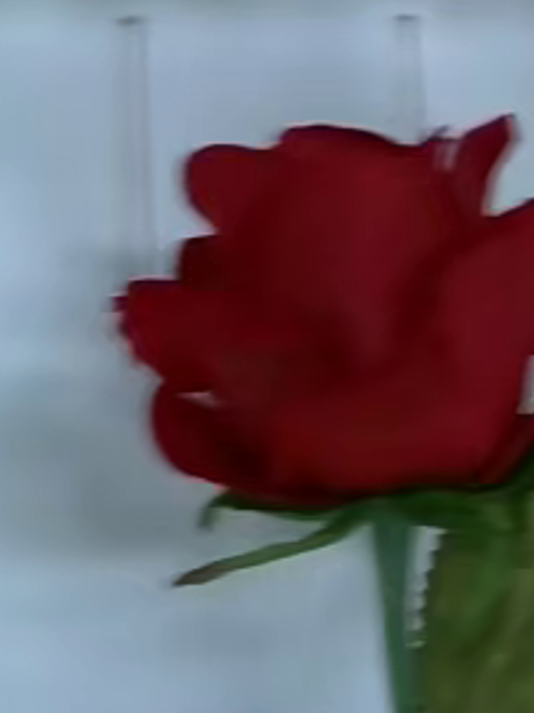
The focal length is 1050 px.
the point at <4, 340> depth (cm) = 21.8
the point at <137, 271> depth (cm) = 22.0
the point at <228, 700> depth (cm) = 23.0
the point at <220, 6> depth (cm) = 21.8
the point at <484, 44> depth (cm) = 22.8
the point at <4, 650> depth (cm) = 22.3
